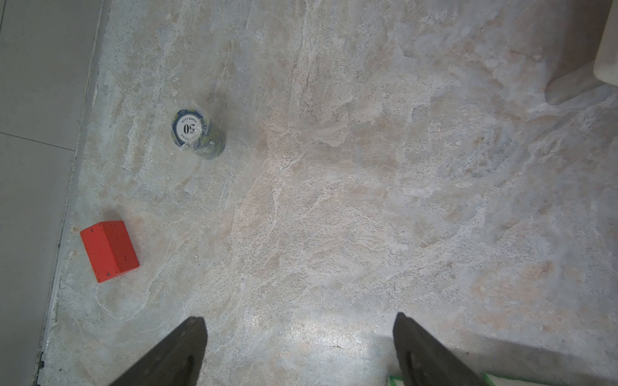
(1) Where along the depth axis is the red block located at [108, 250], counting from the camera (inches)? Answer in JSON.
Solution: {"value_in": 9.2}
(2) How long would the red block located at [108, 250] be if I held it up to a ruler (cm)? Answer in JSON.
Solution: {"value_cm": 5.8}
